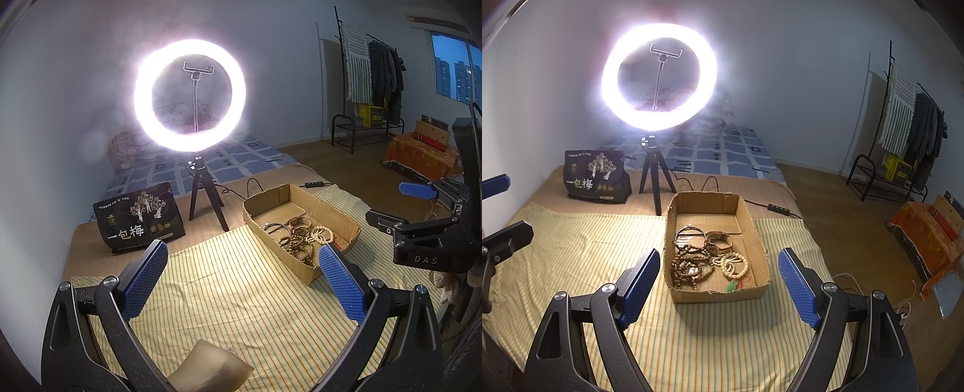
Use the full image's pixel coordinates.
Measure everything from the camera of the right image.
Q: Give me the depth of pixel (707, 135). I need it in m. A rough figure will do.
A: about 1.18 m
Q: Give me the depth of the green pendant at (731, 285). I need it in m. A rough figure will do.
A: about 0.31 m
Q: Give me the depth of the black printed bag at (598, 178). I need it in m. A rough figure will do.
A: about 0.45 m
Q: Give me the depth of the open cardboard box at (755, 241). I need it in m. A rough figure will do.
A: about 0.37 m
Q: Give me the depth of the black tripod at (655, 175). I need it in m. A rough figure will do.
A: about 0.45 m
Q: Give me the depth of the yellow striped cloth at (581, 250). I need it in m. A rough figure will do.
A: about 0.33 m
